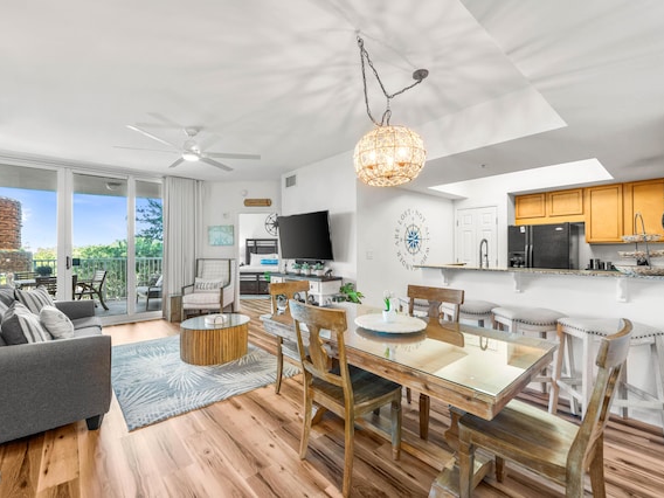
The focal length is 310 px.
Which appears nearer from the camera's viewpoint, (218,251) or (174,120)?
(174,120)

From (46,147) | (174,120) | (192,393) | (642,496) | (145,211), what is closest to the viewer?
(642,496)

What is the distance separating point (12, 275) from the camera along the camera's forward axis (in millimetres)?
4058

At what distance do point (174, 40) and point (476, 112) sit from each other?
8.71 ft

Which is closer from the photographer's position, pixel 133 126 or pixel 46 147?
pixel 133 126

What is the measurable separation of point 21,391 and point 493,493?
2802 millimetres

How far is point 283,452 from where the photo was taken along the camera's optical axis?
193 cm

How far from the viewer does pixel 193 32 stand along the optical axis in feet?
6.39

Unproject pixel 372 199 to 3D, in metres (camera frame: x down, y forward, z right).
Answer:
(-0.72, 4.54, 0.57)

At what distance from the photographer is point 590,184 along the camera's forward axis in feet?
16.0

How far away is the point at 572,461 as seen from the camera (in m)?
1.18

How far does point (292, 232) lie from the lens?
5.07m

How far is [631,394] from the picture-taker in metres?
2.47

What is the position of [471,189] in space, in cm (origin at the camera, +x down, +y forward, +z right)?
(-111, 599, 261)

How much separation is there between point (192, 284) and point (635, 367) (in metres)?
5.80

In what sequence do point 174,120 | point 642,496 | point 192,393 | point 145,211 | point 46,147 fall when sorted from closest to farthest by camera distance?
point 642,496
point 192,393
point 174,120
point 46,147
point 145,211

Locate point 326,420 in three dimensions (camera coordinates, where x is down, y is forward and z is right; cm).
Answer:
(128, 232, -4)

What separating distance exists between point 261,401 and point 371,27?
2843mm

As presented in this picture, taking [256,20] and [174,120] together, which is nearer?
[256,20]

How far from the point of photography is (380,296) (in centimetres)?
469

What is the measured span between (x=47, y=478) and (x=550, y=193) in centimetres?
686

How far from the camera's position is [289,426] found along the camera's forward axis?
7.31 feet

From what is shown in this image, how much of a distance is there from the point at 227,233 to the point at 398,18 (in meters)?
5.01
